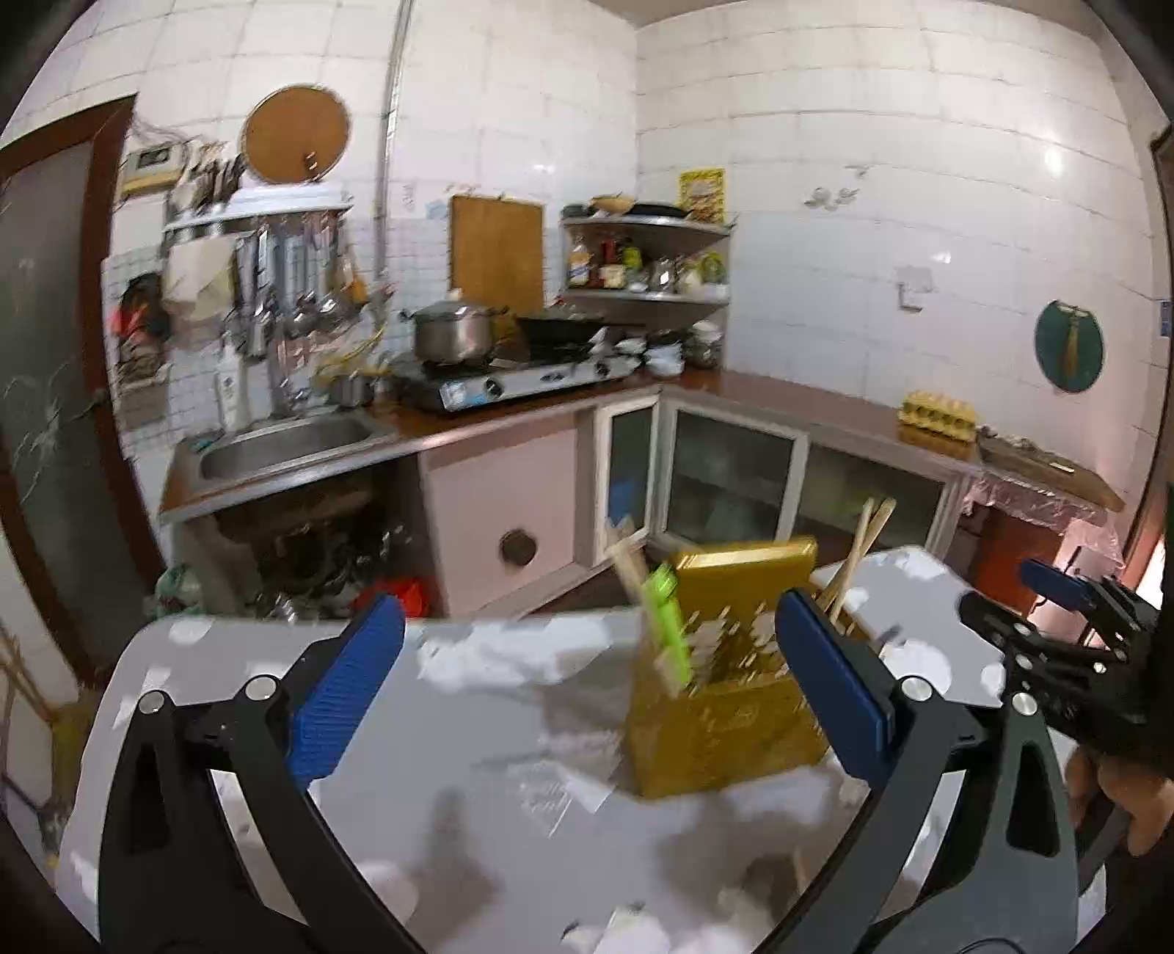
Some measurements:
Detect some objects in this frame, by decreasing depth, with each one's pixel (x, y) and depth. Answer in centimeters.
1. wooden cutting board: [497, 251], 154.4 cm
2. stainless steel pot: [456, 331], 115.3 cm
3. yellow egg tray: [938, 413], 113.9 cm
4. gas stove: [445, 389], 105.5 cm
5. metal sink: [254, 452], 87.2 cm
6. wooden chopsticks: [828, 600], 28.5 cm
7. green plastic utensil: [661, 585], 26.0 cm
8. gold utensil holder: [754, 721], 23.0 cm

